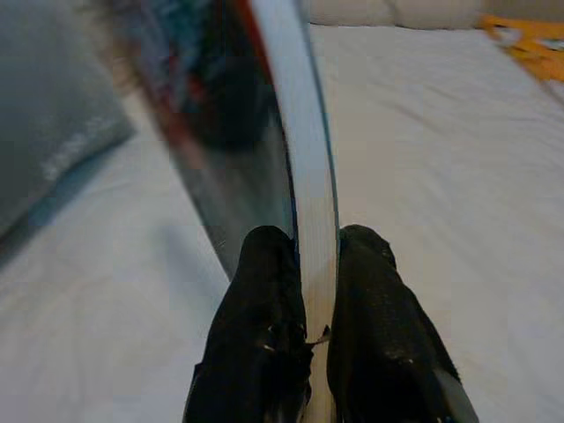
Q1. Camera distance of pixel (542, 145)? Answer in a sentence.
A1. I'd say 52.4 centimetres.

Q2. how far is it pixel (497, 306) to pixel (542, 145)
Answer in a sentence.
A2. They're about 33.5 centimetres apart.

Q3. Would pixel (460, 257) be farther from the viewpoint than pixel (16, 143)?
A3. yes

